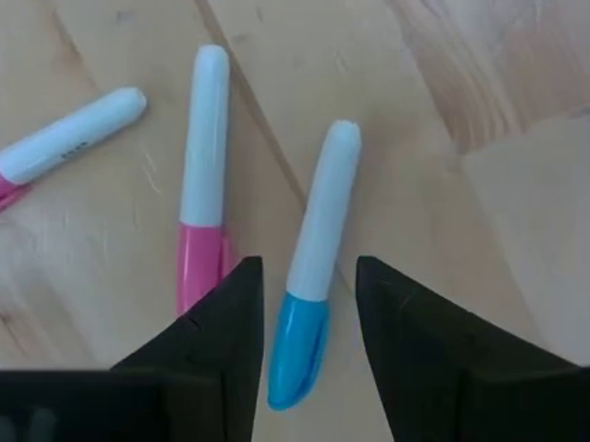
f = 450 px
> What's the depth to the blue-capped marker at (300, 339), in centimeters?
12.9 centimeters
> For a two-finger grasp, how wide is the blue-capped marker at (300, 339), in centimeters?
1.2 centimeters
